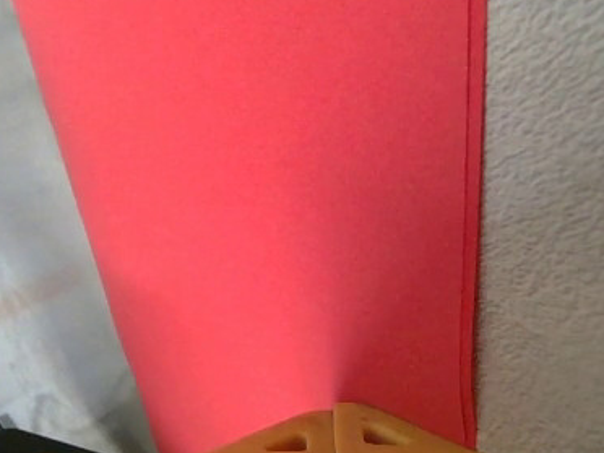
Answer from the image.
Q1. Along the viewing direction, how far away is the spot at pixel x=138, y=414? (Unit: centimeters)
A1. About 18.8 centimeters.

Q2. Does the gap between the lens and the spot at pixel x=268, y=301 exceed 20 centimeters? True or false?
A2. False.

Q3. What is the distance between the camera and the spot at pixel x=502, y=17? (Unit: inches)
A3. About 1.9 inches.

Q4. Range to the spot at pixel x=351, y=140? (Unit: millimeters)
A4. About 67 millimeters.

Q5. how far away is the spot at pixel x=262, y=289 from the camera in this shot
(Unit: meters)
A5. About 0.096 meters.

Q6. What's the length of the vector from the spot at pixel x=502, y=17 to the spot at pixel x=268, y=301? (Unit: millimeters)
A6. About 58 millimeters.

